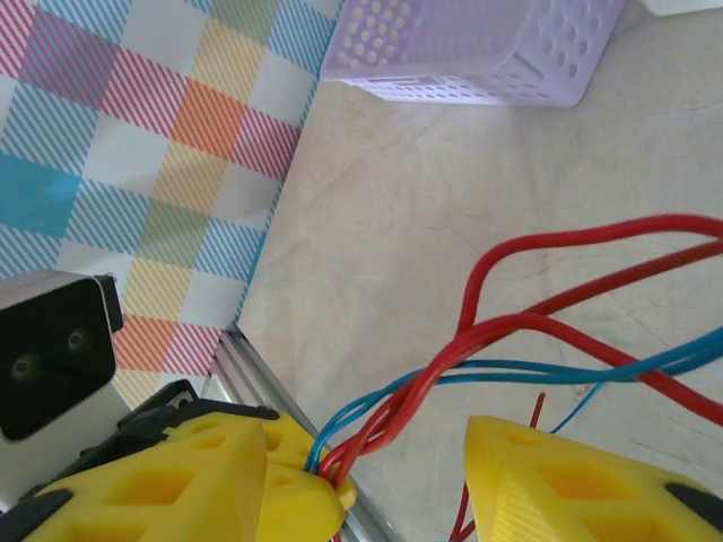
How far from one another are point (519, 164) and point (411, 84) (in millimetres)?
114

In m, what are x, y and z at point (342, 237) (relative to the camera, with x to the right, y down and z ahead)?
(-0.015, -0.039, 0.496)

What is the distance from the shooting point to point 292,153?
713 millimetres

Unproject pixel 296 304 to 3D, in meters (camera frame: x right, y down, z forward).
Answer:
(-0.074, 0.039, 0.549)

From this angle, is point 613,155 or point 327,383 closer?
point 613,155

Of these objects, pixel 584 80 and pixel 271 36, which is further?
pixel 271 36

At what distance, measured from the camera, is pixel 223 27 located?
0.614 metres

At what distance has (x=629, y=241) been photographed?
0.248m

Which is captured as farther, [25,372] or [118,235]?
[118,235]

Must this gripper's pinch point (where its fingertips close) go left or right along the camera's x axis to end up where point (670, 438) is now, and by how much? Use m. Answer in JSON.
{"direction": "right", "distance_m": 0.150}

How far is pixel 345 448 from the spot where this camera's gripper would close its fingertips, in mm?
36

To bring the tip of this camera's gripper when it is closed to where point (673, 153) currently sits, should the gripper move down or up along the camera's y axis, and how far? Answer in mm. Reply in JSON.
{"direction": "up", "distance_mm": 100}

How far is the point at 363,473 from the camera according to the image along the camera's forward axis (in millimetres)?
381

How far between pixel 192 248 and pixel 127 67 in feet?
0.841

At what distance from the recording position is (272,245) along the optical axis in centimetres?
64.8

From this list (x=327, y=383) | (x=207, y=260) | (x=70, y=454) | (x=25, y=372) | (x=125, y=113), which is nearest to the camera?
(x=25, y=372)

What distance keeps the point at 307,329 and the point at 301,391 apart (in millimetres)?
70

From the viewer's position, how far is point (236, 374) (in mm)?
642

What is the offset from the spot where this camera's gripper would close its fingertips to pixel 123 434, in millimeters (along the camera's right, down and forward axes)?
(-85, 23, 65)

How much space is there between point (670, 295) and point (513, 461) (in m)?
0.207

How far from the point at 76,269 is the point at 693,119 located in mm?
674

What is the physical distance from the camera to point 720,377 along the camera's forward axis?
0.202 meters

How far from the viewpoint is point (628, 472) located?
6.6 centimetres

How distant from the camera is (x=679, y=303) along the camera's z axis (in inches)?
8.72

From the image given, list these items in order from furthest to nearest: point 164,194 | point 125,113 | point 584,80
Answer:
point 164,194 → point 125,113 → point 584,80

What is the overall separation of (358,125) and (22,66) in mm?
401

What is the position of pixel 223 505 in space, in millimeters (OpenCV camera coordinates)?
(-21, 37, 69)
